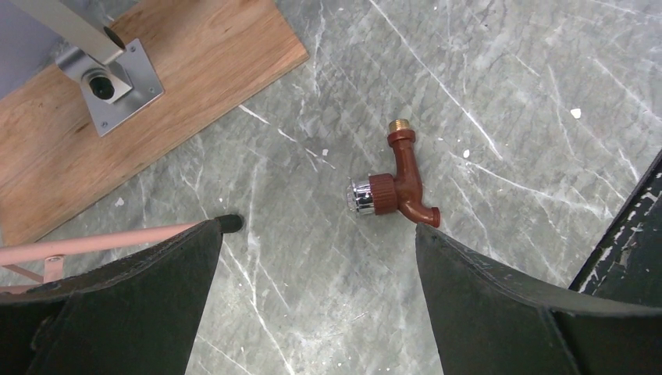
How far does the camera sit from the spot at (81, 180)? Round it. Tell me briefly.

Approximately 41 centimetres.

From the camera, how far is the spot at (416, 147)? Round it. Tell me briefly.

Around 34 centimetres.

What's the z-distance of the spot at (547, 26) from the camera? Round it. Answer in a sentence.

The spot at (547, 26) sits about 34 centimetres away.

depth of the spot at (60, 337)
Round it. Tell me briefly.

6 centimetres or so.

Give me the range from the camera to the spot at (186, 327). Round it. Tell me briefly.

11 centimetres or so.

